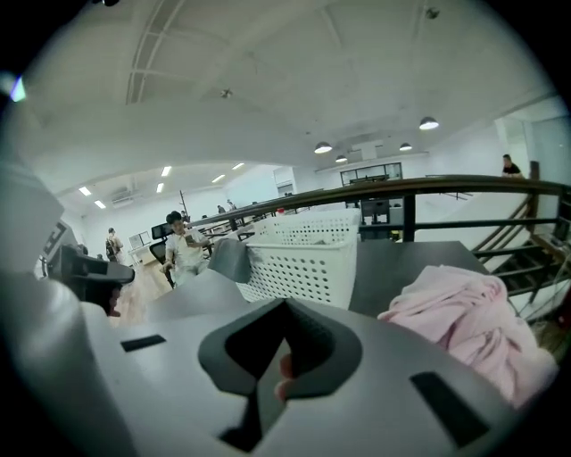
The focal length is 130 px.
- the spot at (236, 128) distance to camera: 259.5 cm
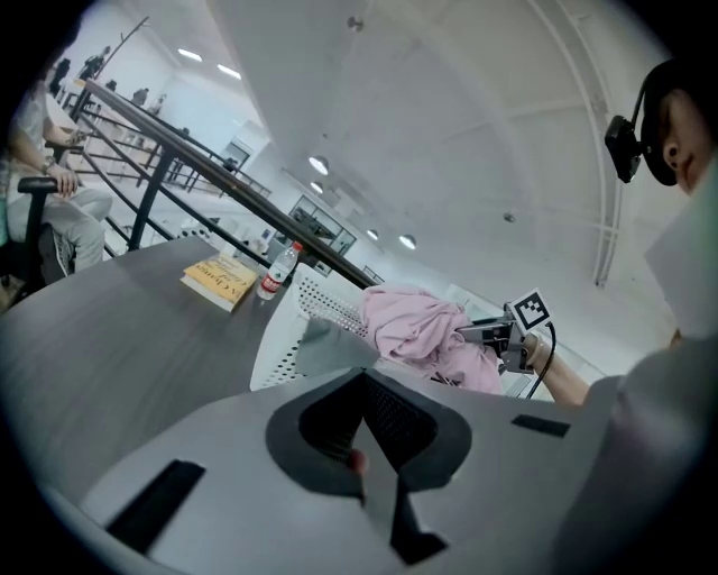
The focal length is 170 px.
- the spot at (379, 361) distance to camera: 28.7 cm
